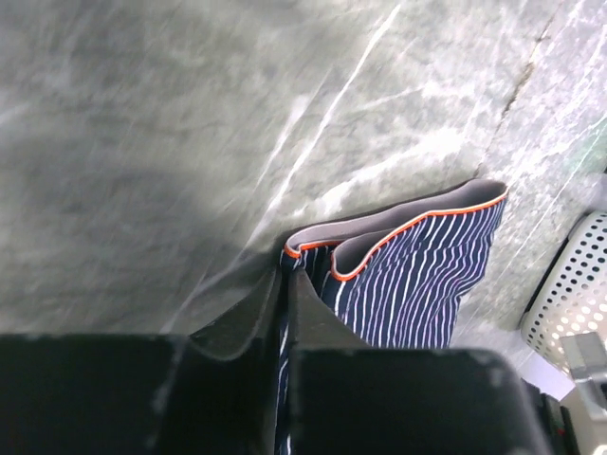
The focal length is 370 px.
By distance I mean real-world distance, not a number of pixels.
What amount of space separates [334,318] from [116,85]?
7.8 cm

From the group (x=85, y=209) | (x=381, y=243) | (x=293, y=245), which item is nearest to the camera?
(x=85, y=209)

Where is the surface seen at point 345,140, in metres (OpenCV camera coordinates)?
(0.017, -0.035, 0.146)

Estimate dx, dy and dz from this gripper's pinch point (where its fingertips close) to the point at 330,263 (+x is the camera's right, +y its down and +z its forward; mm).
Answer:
(18, -3, 11)

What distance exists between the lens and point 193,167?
11.1 centimetres

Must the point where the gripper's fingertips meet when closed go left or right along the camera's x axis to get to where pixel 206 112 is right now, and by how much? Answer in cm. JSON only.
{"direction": "left", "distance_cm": 2.2}

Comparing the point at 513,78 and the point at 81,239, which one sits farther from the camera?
the point at 513,78

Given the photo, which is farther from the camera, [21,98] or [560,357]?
[560,357]

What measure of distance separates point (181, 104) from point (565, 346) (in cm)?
28.0

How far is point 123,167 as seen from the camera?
99 mm

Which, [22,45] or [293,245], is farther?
[293,245]

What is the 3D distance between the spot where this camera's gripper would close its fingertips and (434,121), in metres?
0.10

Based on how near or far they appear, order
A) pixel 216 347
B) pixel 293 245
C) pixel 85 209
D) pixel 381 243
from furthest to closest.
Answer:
pixel 381 243 → pixel 293 245 → pixel 85 209 → pixel 216 347

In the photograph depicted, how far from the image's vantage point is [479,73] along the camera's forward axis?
184 millimetres

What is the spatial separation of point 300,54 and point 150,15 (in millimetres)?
46

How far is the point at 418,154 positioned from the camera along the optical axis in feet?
0.59

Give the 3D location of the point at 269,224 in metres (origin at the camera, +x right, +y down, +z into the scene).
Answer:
(-0.012, -0.002, 0.139)

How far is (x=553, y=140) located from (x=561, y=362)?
30.4 cm

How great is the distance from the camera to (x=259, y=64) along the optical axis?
11.0 centimetres

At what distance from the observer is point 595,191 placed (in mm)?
440

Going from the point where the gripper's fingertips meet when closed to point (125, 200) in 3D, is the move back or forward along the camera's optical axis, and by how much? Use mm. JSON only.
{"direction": "back", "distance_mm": 47}

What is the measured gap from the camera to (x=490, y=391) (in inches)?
1.22

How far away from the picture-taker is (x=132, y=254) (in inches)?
4.35

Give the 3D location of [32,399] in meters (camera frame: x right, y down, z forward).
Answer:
(-0.022, 0.014, 0.031)

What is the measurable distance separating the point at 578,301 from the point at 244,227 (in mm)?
451

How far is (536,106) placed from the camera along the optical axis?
240 mm

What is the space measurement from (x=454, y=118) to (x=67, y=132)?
6.66 inches
